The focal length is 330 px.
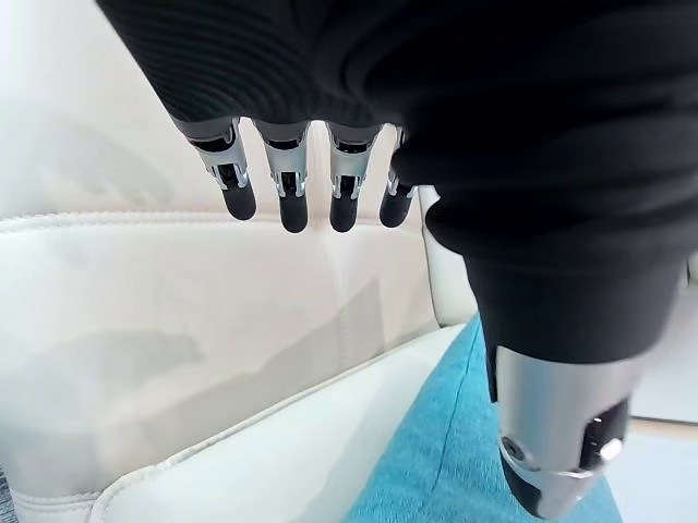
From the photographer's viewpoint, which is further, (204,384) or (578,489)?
(204,384)

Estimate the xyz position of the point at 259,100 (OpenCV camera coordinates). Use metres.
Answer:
(-0.024, -0.041, 0.080)

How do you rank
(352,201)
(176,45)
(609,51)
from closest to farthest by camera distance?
(609,51), (176,45), (352,201)

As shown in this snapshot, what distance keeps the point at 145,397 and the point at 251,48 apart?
0.223 meters

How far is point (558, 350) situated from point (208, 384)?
23.3cm

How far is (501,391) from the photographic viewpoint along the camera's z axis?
0.076 meters

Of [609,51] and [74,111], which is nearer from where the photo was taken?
[609,51]

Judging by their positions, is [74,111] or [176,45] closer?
[176,45]

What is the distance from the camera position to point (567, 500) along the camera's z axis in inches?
3.18

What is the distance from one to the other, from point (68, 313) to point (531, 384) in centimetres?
24.1

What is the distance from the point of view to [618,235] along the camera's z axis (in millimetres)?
49

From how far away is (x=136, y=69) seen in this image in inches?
8.35

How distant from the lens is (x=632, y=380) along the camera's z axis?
0.204 feet

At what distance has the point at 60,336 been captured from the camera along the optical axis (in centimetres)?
19.2

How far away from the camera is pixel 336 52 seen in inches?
2.19

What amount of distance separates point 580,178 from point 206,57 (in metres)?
0.071

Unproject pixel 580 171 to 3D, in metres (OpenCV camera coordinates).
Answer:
(0.032, -0.014, 0.047)

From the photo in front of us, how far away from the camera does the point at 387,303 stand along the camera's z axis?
0.389 m

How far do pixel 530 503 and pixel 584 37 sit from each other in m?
0.102

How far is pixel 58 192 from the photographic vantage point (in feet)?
0.636

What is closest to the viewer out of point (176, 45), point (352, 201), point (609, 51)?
point (609, 51)

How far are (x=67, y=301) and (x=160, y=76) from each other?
184 mm

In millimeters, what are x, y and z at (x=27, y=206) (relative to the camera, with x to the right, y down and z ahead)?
(-191, -37, 190)
